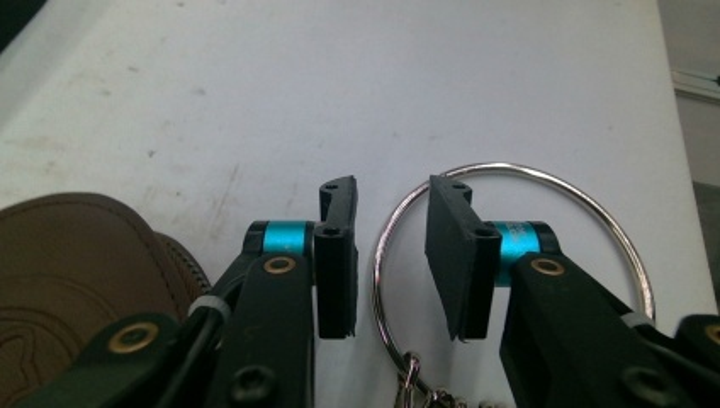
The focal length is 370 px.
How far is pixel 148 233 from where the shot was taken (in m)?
0.098

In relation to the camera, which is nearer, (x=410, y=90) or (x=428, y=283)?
(x=428, y=283)

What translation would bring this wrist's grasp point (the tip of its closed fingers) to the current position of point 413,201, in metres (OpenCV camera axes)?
(0.009, -0.003, 0.019)

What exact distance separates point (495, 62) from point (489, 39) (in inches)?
0.52

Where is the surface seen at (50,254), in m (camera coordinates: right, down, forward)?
(-0.081, 0.013, 0.095)

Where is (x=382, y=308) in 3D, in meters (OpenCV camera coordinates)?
(0.007, 0.032, 0.114)

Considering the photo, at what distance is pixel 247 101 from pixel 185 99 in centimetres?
2.5

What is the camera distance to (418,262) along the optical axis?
12.2cm

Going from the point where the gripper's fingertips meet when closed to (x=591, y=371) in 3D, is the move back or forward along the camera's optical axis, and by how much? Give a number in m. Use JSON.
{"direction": "back", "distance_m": 0.065}

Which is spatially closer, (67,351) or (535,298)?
(535,298)

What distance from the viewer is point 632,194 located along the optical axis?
0.134m

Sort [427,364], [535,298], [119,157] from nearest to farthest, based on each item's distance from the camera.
[535,298]
[427,364]
[119,157]

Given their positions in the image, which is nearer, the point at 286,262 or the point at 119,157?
the point at 286,262

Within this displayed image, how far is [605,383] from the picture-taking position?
0.148 ft

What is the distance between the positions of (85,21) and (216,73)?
71mm

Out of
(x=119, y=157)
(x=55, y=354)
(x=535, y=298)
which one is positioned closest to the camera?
(x=535, y=298)

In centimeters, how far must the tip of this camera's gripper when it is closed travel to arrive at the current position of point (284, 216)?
4.0

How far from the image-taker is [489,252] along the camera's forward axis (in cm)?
7.2

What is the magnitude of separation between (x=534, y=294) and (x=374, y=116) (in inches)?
3.97

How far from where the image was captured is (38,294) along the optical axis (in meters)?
0.091

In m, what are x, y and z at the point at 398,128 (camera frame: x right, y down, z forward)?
(0.015, -0.029, 0.144)

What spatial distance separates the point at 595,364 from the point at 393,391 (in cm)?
7.0

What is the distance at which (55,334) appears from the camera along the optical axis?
0.087 metres

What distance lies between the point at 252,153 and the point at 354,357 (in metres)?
0.080

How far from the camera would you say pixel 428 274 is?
12.0 cm

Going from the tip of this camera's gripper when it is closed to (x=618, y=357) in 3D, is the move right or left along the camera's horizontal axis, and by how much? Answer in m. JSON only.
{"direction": "right", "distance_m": 0.025}

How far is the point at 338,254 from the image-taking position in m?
0.074
